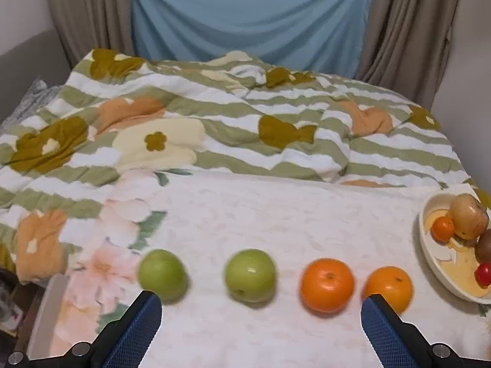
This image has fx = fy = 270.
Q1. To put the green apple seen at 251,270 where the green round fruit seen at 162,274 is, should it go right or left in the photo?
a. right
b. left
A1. b

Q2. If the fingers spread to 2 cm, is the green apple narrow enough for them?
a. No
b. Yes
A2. a

